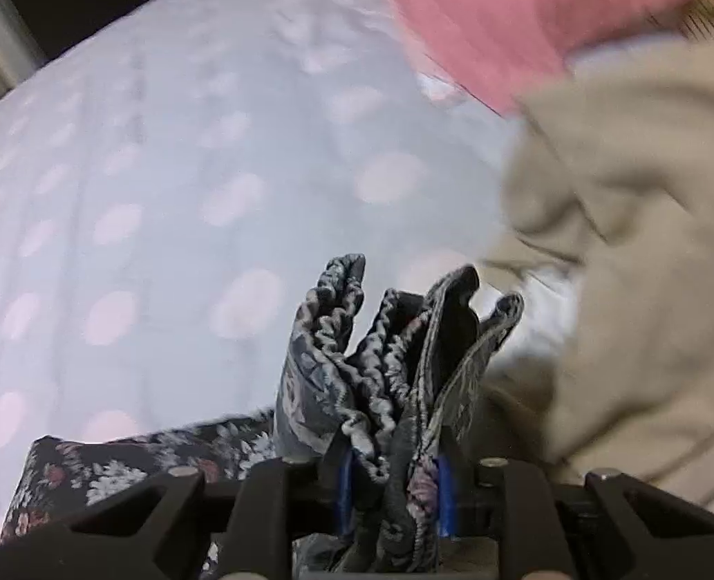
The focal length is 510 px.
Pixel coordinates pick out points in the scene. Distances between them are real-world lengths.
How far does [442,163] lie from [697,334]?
0.342 m

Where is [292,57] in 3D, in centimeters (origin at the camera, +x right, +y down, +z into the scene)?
(-10.2, -35.3, 73.7)

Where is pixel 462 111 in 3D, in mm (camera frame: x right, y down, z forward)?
(115, -201, 553)

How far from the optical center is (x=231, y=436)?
37.3 cm

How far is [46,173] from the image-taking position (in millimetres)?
788

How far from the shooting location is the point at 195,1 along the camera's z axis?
42.65 inches

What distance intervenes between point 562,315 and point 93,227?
1.905 feet

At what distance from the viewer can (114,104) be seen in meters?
0.850

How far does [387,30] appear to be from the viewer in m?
0.712

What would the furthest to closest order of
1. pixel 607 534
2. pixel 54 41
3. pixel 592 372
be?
pixel 54 41 > pixel 592 372 > pixel 607 534

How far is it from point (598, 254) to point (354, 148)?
1.117ft

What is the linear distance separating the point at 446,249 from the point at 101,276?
1.311 feet

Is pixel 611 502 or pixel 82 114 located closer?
pixel 611 502

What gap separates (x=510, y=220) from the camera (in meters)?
0.381

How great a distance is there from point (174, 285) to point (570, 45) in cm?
52.9

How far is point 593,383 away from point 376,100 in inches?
18.01

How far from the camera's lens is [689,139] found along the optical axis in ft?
0.716

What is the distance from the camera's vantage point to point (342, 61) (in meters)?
0.687

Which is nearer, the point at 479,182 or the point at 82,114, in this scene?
the point at 479,182

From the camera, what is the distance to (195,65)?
0.829 metres

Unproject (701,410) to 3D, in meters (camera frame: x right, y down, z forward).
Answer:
(0.174, 0.060, 0.219)

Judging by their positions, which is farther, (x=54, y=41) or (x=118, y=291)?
(x=54, y=41)

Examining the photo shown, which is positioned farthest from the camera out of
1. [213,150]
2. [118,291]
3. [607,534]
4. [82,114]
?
[82,114]
